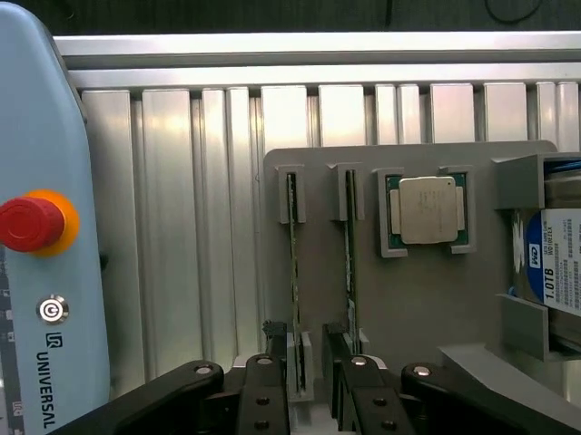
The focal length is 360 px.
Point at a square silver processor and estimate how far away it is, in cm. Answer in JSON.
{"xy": [430, 217], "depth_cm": 23.1}
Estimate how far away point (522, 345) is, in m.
0.231
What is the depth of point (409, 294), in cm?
24.5
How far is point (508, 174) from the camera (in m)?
0.235
